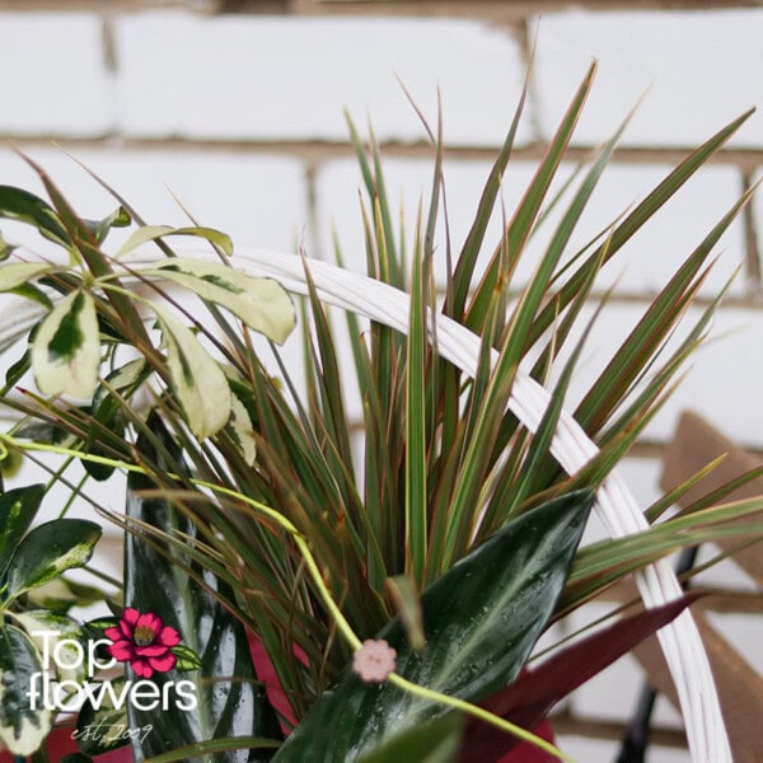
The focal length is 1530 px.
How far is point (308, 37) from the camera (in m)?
1.009
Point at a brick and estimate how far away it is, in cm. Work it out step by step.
Location: (599, 216)
Opposite edges: (317, 197), (744, 235)
Apparent size = sqrt((744 - 317)^2 + (235 - 197)^2) = 429 px
True size: about 28.5 cm
Distance = focal length * true size / apparent size = 1530 * 28.5 / 429 = 101.6 cm
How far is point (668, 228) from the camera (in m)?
1.008
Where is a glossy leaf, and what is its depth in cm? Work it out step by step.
Location: (193, 631)
Opposite edges: (137, 443), (226, 761)
Apparent size = sqrt((226 - 137)^2 + (761 - 443)^2) = 330 px
True size: about 13.4 cm
Distance = focal length * true size / apparent size = 1530 * 13.4 / 330 = 62.1 cm
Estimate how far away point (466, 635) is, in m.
0.558
